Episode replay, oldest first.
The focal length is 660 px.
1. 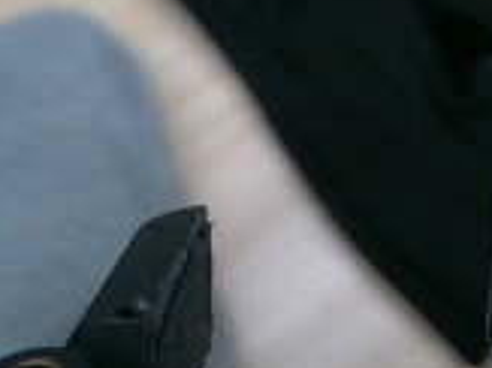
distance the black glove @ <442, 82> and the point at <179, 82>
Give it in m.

0.081 metres

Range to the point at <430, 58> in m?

0.184 metres

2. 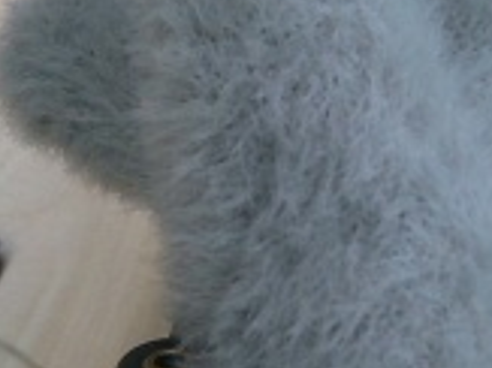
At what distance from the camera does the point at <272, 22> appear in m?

0.066 metres

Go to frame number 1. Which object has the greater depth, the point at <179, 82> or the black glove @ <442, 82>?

the point at <179, 82>

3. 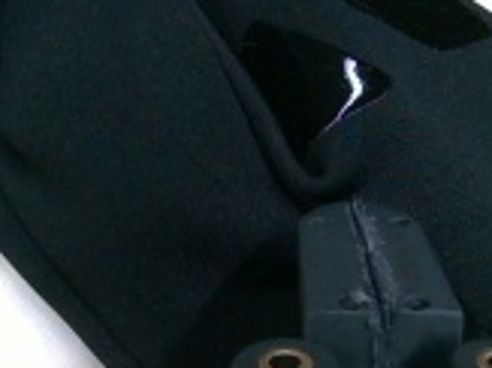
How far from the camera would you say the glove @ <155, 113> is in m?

0.110 metres

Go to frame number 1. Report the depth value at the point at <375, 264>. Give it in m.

0.168 metres

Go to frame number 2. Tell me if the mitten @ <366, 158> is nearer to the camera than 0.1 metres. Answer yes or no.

yes

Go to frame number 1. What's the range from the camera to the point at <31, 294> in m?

0.181 metres

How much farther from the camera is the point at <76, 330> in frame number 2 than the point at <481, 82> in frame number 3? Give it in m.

0.080 metres

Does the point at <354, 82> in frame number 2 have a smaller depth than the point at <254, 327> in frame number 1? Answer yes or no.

yes

